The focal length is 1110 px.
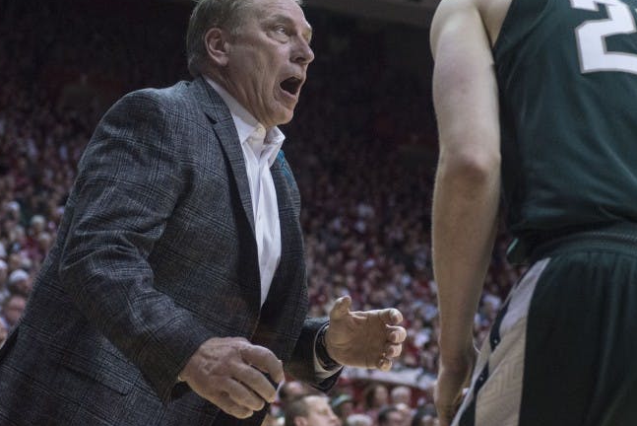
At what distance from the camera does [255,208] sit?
86.7 inches

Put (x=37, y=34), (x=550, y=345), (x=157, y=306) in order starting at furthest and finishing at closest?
(x=37, y=34)
(x=157, y=306)
(x=550, y=345)

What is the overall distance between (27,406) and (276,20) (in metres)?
0.93

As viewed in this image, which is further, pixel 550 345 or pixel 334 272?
pixel 334 272

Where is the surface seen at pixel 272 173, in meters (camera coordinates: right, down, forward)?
(-0.10, -0.09, 2.38)

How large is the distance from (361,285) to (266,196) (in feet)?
42.4

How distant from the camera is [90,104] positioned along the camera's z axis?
19.5 m

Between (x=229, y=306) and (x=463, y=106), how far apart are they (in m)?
0.68

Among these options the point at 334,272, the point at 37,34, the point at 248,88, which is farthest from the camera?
the point at 37,34

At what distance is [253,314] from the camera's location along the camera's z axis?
2.11m

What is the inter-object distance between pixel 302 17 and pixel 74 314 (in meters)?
0.81

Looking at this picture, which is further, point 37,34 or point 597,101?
point 37,34

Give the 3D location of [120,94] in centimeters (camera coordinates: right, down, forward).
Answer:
(-351, -211, 1969)

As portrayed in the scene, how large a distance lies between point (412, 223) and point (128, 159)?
17262 millimetres

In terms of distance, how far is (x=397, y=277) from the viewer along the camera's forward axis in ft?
51.7

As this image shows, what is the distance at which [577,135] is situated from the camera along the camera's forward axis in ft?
5.13

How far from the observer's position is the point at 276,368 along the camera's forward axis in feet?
5.77

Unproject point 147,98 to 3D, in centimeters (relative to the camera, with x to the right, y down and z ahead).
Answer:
(-32, -21, 205)

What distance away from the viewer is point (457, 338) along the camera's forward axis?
1.62m

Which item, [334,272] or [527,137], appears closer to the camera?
[527,137]

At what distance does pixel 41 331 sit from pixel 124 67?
1867cm

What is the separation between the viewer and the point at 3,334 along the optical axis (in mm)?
6651

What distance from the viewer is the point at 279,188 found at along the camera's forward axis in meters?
2.36
